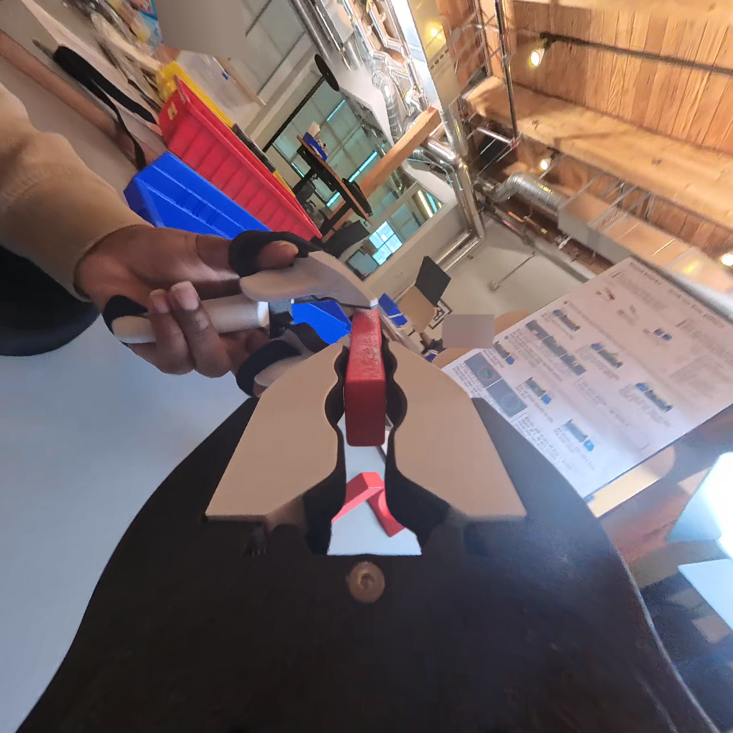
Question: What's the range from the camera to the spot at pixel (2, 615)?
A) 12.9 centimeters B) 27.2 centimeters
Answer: A) 12.9 centimeters

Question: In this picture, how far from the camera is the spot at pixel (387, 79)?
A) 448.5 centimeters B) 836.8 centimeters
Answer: A) 448.5 centimeters

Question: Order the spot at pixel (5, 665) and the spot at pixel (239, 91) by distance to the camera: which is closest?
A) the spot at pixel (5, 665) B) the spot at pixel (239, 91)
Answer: A) the spot at pixel (5, 665)

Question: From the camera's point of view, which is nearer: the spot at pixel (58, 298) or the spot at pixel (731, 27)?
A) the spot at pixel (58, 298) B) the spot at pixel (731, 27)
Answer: A) the spot at pixel (58, 298)

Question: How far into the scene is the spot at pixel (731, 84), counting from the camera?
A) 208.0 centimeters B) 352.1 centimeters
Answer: A) 208.0 centimeters

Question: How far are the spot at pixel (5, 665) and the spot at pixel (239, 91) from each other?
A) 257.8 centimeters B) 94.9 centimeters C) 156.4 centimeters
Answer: C) 156.4 centimeters

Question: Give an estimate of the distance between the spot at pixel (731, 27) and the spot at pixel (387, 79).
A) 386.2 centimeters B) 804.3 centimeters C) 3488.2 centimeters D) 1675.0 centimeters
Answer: A) 386.2 centimeters

